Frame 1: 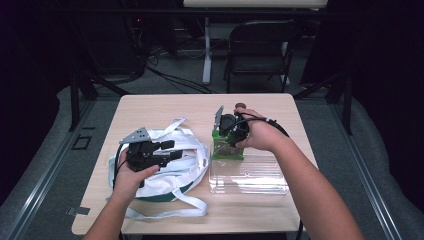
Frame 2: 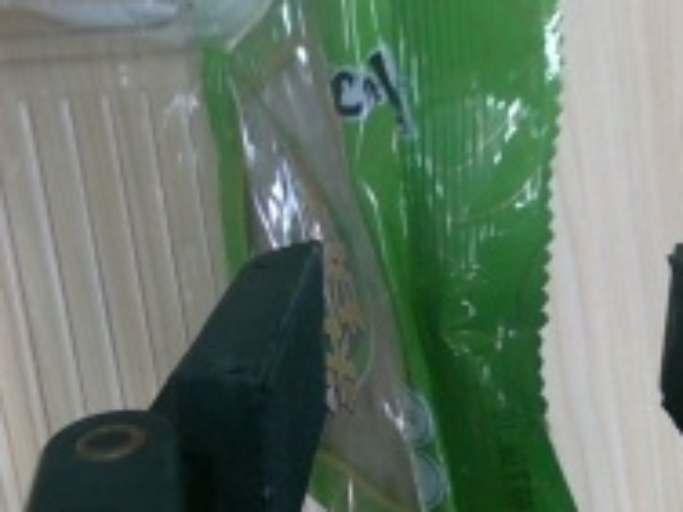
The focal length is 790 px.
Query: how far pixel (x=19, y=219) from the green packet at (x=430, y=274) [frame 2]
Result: 15.2 cm
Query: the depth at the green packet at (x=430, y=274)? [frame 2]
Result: 10.7 cm
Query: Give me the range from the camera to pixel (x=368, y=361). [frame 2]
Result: 10.7 cm
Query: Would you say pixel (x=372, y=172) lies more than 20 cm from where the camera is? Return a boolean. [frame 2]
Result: false
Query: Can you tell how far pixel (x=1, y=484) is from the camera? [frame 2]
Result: 22.5 cm
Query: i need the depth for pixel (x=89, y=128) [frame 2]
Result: 22.6 cm
